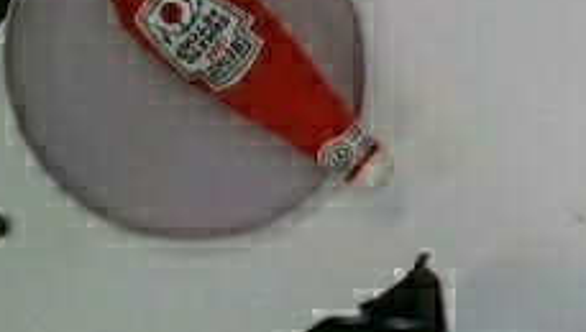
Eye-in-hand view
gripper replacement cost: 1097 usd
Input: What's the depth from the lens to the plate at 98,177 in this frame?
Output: 0.521 m
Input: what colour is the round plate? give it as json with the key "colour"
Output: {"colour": "grey"}
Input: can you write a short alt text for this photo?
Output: a red ketchup bottle lies upside down across a round grey plate on a white surface.
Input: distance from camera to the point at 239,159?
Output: 0.514 m
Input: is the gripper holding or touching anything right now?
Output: no, nothing that i can see
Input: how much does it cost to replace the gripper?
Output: replacing the gripper costs 1097 usd.
